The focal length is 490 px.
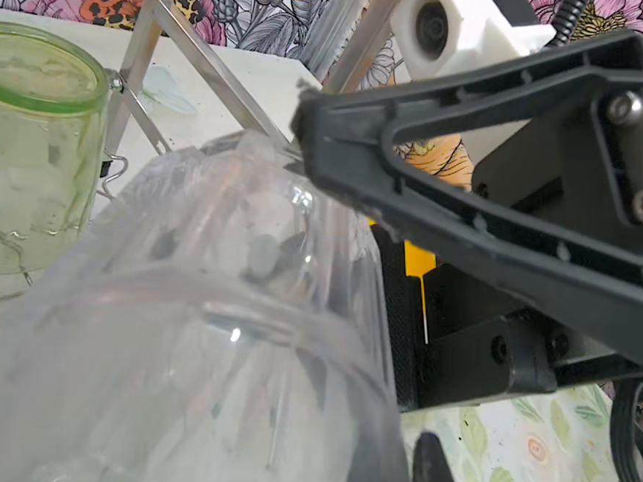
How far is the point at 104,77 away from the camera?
0.861 feet

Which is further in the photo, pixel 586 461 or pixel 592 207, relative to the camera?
pixel 586 461

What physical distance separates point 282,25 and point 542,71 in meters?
0.767

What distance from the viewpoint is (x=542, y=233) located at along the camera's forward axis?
85 millimetres

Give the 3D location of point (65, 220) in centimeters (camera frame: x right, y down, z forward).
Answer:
(-12.9, -1.2, 28.0)

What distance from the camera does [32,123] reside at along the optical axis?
234mm

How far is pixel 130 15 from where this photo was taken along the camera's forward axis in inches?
25.19

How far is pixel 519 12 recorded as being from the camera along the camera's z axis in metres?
0.163

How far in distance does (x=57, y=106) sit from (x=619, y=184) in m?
0.233

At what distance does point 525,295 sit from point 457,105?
0.037m

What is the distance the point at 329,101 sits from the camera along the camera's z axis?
8.7 cm

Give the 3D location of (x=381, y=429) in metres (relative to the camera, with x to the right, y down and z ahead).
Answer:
(0.011, 0.030, 0.088)

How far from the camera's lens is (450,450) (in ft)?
1.361

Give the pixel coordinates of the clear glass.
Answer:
[170,372]

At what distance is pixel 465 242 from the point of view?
84 mm

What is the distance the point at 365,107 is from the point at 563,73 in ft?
0.146
